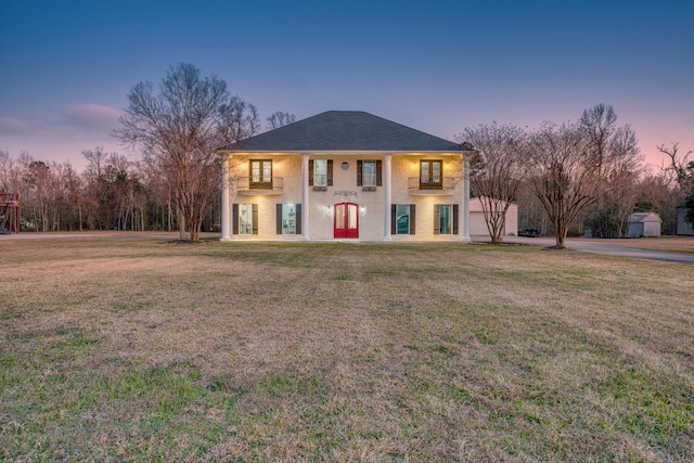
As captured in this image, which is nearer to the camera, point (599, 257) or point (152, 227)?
point (599, 257)

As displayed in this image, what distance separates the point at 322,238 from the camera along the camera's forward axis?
23156 mm

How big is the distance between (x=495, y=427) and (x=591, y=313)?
3.81 metres

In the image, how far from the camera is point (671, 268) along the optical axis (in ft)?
34.1

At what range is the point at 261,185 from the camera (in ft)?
74.6

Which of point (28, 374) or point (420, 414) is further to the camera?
point (28, 374)

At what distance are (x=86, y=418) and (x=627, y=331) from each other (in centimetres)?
523

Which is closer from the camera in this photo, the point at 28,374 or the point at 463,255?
the point at 28,374

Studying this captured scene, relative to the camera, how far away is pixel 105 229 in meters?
45.4

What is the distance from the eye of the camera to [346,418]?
2.23 metres

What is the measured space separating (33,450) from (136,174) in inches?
1930

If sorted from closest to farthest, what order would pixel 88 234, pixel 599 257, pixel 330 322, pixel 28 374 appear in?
pixel 28 374, pixel 330 322, pixel 599 257, pixel 88 234

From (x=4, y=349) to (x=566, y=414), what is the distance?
484cm

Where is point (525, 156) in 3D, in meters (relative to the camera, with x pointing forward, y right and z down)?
(18.36, 9.16, -3.84)

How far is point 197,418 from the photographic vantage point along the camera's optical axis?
2221mm

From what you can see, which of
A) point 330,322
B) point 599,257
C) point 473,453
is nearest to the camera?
point 473,453

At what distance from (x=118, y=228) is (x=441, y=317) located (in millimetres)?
51657

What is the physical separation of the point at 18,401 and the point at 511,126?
2123 centimetres

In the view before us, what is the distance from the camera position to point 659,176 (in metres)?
41.8

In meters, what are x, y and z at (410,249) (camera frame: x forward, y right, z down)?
(16.73, 2.97, 0.86)

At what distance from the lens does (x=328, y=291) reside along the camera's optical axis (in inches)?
257

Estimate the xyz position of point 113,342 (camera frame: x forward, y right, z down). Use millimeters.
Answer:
(3682, -2406, 1139)

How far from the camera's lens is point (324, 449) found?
1.91m
